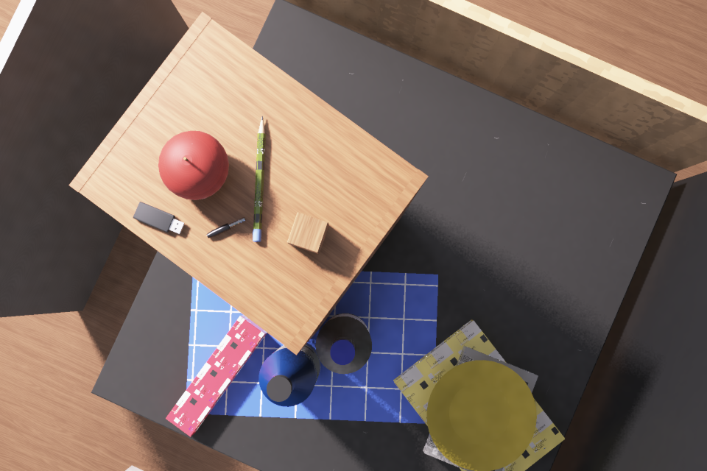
Q1. Tell me the distance from the viewpoint to the pencil located at (259,183).
[A] 31.3 in
[B] 9.0 in
[C] 13.6 in
[D] 20.6 in
A1. A

Q2. Checking: how far is the plug located at (224,228) from my camera right now?
[A] 31.2 in
[B] 3.3 in
[C] 7.0 in
[D] 14.8 in
A2. A

Q3. From the camera, how far is the bottle located at (343,344)?
[A] 37.3 in
[B] 24.4 in
A3. A

Q4. Looking at this photo, what's the depth of the USB stick located at (157,218)?
[A] 14.1 in
[B] 9.5 in
[C] 31.2 in
[D] 21.0 in
A4. C

Q5. distance camera the point at (29,302)
[A] 104.7 in
[B] 63.7 in
A5. B

Q6. How much more depth does the point at (193,451) have than the point at (374,132)?
[A] 8.7 in
[B] 47.3 in
[C] 26.9 in
[D] 15.3 in
A6. C

Q7. Please compute the straight-line distance between the bottle located at (343,344) and the plug located at (224,228).
[A] 9.4 in
[B] 16.4 in
A7. A

Q8. How far is it from the point at (193,451) over to the pencil located at (259,183)?
[A] 24.0 in
[B] 52.5 in
[C] 5.0 in
[D] 11.0 in
A8. B

